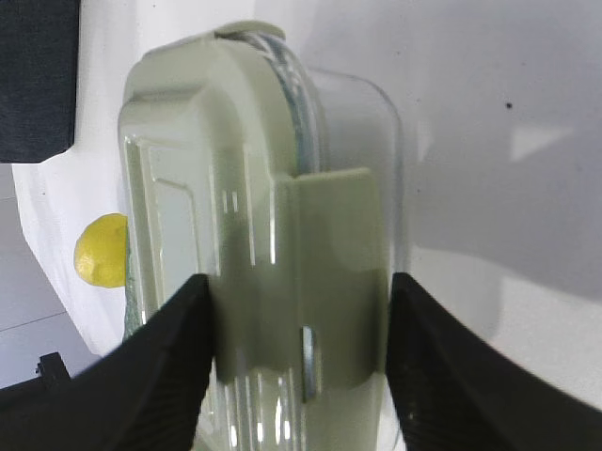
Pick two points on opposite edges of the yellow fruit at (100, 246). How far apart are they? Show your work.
Actual size ≈ 5.0 cm
Edges: (99, 285), (101, 217)
Size in the image = sqrt((101 - 99)^2 + (285 - 217)^2) = 68 px
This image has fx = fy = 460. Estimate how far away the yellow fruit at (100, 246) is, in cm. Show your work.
Depth = focal length * actual size / size in the image = 460 * 5.0 / 68 = 33.8 cm
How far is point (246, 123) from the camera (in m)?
0.097
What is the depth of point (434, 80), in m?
0.133
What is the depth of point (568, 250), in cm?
11.1
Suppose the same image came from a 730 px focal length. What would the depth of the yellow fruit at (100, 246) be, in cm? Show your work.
Depth = focal length * actual size / size in the image = 730 * 5.0 / 68 = 53.7 cm
